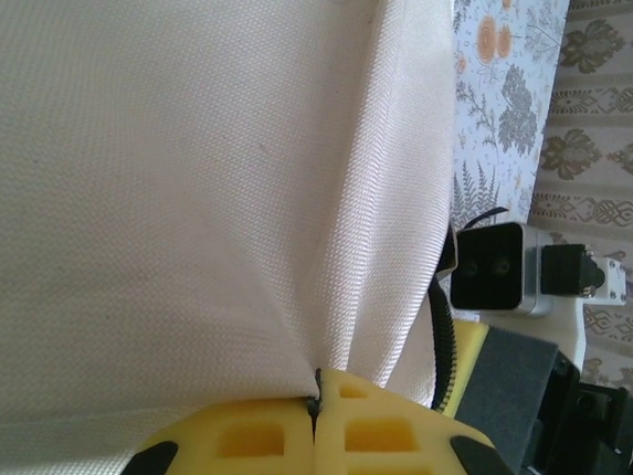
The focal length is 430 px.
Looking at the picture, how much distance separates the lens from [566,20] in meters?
0.585

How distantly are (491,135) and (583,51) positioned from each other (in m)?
0.264

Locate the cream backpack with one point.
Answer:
(170, 166)

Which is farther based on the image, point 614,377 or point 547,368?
point 614,377

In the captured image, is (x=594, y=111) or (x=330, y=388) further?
(x=594, y=111)

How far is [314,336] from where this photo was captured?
0.099 meters

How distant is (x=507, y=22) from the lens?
0.417 meters

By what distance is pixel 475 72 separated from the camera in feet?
1.266

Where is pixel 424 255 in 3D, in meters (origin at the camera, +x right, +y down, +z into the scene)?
(0.031, 0.005, 0.125)

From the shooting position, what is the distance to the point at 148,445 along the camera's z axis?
2.44 inches

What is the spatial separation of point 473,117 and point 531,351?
1.025 ft

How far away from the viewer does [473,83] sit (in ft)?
1.273

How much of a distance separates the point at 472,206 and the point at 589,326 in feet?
0.900

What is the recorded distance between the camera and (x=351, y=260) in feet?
0.343

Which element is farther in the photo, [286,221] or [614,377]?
[614,377]

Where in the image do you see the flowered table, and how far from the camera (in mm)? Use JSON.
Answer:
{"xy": [500, 78], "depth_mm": 428}

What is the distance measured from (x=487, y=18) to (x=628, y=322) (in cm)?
40.2

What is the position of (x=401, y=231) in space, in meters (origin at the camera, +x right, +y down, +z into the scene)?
(0.024, -0.002, 0.125)

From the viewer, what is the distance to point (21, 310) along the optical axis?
0.072 m
